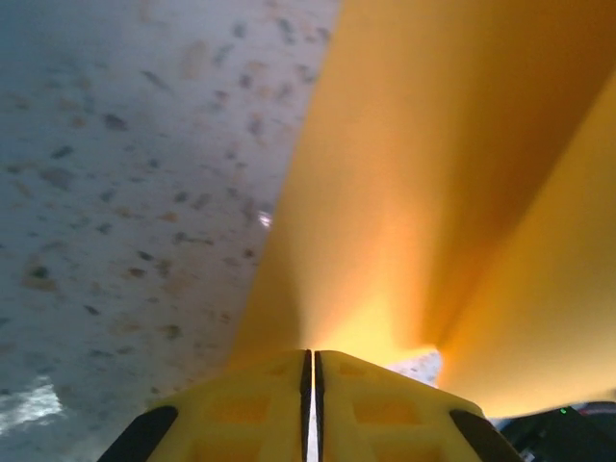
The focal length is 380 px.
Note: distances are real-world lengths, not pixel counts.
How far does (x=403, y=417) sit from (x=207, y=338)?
0.133 ft

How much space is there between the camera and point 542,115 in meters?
0.102

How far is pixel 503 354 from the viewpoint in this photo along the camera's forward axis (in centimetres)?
12.9

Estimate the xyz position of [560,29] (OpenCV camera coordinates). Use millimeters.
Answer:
(61, -49, 90)

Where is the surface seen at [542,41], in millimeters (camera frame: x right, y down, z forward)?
(56, -45, 88)

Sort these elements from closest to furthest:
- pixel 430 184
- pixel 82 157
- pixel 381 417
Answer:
1. pixel 82 157
2. pixel 381 417
3. pixel 430 184

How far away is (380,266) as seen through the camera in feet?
0.314

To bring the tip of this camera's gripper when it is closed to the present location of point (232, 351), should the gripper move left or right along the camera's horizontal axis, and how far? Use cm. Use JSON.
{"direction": "left", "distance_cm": 1.8}

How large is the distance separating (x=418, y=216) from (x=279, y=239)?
0.040 meters

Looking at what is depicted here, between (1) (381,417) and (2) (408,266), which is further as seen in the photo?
(2) (408,266)

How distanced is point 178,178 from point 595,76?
0.392ft

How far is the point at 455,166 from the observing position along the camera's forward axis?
9.3cm

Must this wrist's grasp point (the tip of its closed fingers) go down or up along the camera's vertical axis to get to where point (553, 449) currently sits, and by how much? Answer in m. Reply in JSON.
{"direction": "down", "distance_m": 0.172}

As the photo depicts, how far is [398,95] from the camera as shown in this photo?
7.3 cm

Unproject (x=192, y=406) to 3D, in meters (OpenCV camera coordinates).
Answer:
(-0.019, 0.030, 0.063)

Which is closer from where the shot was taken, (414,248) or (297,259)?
(297,259)

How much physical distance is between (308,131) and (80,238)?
0.131 ft

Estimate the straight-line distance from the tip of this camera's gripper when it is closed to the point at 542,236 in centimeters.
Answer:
7.8

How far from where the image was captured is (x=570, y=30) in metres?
0.092

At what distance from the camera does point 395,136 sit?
3.04 inches

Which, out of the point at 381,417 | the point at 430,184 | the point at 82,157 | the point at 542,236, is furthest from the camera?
the point at 542,236

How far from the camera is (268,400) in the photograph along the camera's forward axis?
67mm

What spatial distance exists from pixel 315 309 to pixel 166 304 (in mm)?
36

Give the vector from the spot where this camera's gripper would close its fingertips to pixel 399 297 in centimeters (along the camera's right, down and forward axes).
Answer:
(2.5, -1.5, 1.5)

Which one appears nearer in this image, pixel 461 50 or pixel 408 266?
pixel 461 50

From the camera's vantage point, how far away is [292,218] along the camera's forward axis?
2.89 inches

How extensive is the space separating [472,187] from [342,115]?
52mm
